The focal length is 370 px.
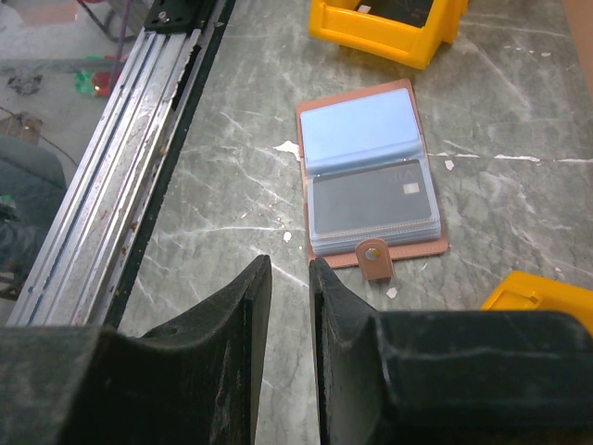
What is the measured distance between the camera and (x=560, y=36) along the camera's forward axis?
305 millimetres

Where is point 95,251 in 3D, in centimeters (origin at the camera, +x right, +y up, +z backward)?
(-20.0, -3.1, -34.8)

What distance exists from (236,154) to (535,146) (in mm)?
251

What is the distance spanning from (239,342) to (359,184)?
8.76 inches

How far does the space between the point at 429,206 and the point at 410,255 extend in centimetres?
3.8

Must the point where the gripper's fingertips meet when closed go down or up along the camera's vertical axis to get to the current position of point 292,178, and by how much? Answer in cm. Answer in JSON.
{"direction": "up", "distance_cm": 5.3}

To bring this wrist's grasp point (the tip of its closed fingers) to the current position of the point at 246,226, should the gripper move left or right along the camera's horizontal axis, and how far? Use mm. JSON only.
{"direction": "left", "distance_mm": 47}

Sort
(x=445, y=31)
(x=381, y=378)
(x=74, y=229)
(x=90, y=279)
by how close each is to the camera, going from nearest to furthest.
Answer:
(x=381, y=378), (x=445, y=31), (x=90, y=279), (x=74, y=229)

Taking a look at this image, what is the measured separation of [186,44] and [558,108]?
38.5 cm

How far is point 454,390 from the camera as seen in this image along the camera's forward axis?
0.097 ft

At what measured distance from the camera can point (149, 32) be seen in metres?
0.45

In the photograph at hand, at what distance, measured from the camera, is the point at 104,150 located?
39.5cm

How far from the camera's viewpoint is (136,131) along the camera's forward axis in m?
0.39

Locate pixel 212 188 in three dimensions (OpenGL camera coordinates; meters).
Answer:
(-0.085, 0.029, -0.340)

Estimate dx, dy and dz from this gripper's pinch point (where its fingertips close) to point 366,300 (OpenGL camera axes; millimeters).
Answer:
(49, -42, -117)

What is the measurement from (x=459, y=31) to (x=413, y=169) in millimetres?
157

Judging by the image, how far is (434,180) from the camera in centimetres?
28.7

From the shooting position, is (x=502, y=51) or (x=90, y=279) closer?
(x=502, y=51)

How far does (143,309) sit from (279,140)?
19.3 centimetres

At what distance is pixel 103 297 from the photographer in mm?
335

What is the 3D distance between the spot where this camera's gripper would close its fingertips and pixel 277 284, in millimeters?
145

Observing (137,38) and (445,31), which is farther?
(137,38)

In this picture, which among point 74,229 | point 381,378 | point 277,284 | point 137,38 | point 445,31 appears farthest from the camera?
point 137,38

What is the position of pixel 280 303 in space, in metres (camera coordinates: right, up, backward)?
(-0.018, -0.065, -0.283)

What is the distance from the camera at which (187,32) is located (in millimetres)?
434

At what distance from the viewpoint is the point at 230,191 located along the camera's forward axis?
334 millimetres

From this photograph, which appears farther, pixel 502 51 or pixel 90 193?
pixel 90 193
